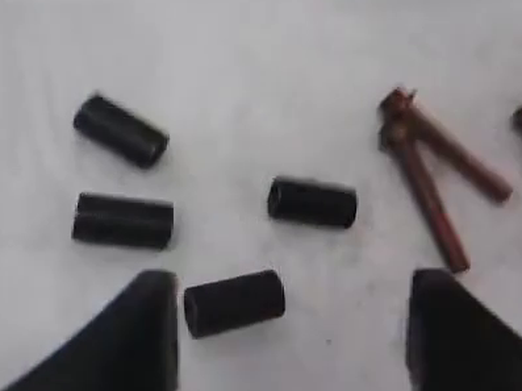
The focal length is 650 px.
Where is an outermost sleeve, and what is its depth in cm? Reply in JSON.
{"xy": [234, 302], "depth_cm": 22.6}
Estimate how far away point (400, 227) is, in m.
0.280
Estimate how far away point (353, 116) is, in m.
0.302
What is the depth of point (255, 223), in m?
0.261
